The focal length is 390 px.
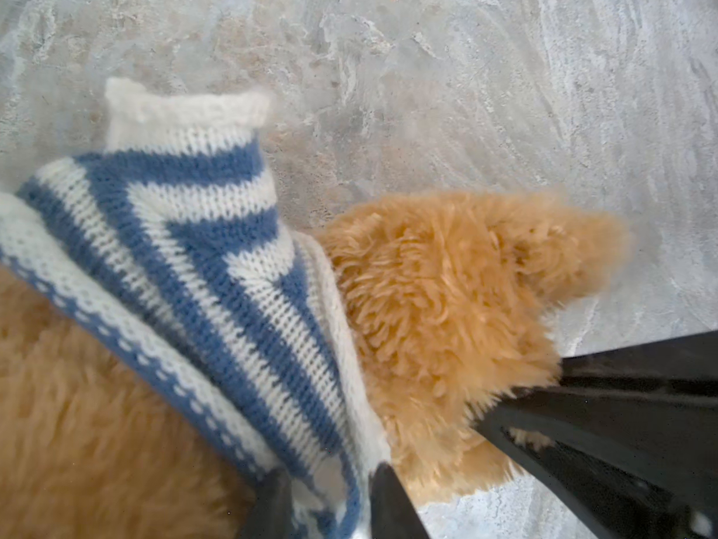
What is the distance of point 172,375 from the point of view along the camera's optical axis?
0.256ft

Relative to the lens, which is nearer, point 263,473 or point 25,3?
point 263,473

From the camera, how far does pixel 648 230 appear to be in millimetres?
330

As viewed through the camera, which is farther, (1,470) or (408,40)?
(408,40)

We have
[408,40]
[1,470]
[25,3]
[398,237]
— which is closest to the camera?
[1,470]

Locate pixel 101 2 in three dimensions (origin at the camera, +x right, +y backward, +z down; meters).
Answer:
(-0.153, -0.218, -0.148)

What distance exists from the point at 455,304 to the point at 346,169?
15.5 centimetres

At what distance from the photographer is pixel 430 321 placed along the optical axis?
117 mm

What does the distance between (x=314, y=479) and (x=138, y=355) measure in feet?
0.166

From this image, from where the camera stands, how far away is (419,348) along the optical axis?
0.117 m

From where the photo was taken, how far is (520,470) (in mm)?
146

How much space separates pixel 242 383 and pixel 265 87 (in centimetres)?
20.6

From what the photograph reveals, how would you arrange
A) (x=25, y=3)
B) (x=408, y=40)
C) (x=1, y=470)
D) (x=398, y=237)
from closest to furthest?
(x=1, y=470) < (x=398, y=237) < (x=25, y=3) < (x=408, y=40)

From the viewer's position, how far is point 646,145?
1.134 feet

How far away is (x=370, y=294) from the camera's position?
0.391 feet

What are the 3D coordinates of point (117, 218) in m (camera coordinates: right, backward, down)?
(-0.053, -0.081, -0.010)

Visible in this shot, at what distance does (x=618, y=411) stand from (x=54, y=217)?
0.140 metres

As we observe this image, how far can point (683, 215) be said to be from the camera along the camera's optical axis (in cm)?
34.5

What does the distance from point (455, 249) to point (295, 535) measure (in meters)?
0.082

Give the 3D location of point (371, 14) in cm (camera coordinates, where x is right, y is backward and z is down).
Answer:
(0.8, -27.8, -17.0)

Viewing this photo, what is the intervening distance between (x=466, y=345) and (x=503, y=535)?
19.1 cm

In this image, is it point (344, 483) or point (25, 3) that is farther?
point (25, 3)

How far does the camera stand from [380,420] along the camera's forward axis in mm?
117
